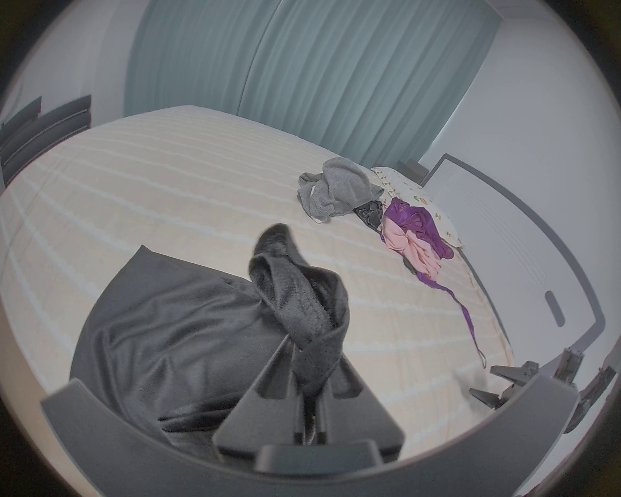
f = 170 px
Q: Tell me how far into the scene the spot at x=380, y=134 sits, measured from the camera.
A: ~48.8in.
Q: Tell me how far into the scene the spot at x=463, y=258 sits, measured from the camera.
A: ~28.1in.
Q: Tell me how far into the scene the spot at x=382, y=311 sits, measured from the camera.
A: ~10.8in.
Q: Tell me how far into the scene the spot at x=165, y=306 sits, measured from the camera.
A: ~5.5in.
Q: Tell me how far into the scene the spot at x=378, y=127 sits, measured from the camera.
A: ~46.8in.
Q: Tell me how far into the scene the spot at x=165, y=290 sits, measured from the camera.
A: ~5.9in.
